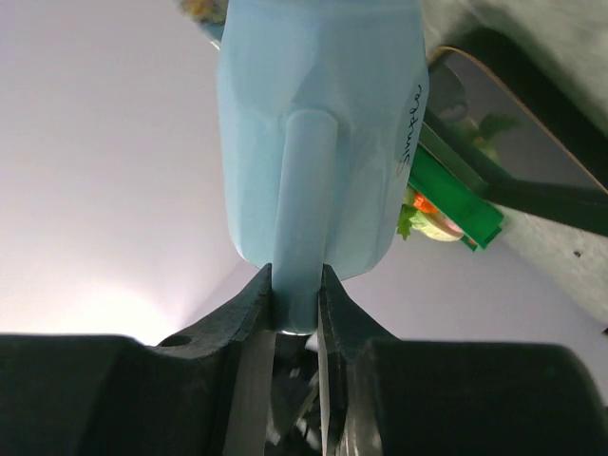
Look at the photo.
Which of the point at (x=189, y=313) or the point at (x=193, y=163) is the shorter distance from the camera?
The point at (x=193, y=163)

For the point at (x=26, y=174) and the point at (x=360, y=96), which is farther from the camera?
The point at (x=26, y=174)

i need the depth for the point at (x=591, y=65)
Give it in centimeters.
Approximately 17.6 cm

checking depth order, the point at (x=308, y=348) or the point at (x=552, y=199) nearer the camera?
The point at (x=552, y=199)

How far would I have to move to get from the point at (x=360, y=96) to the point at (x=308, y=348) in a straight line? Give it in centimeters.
Approximately 36.8 cm

